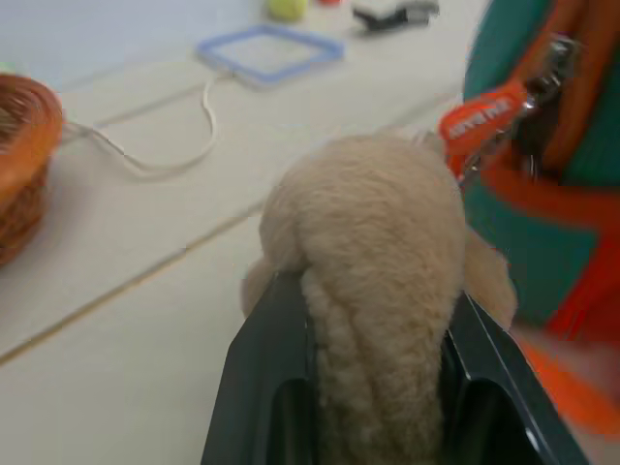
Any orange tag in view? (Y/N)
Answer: Y.
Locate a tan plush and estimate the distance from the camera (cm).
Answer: (373, 252), 6.5 centimeters
